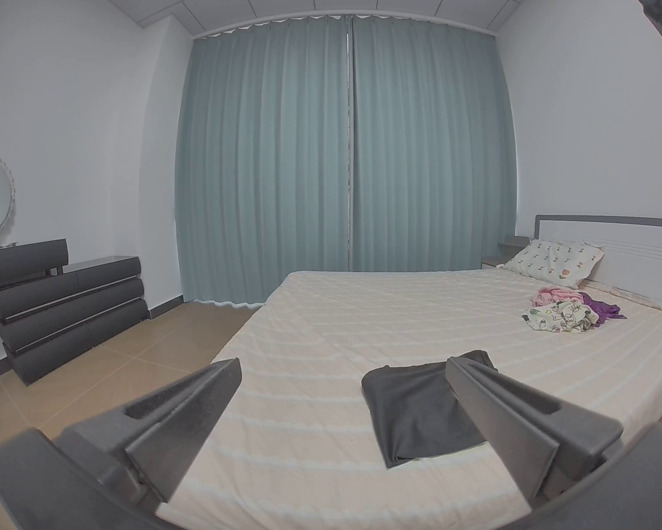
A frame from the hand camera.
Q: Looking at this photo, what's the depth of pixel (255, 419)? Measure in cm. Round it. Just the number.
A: 37
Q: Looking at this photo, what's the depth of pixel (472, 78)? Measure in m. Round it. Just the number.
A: 1.50
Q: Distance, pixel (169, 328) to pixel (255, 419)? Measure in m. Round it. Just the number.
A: 1.58
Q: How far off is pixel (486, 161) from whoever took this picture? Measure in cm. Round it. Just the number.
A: 168
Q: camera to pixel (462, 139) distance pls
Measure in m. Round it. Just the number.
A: 1.65
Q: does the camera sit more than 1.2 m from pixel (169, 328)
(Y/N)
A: Y
